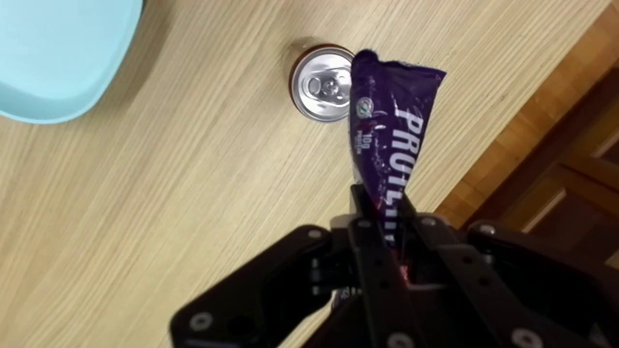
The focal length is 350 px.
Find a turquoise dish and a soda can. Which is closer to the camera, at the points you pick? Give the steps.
Turquoise dish: at (65, 37), depth ≈ 30.4 cm
Soda can: at (319, 61), depth ≈ 24.6 cm
Compare the depths: 24.6 < 30.4
Closer: soda can
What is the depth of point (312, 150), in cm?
38.1
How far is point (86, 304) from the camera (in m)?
0.417
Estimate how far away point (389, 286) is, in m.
0.087
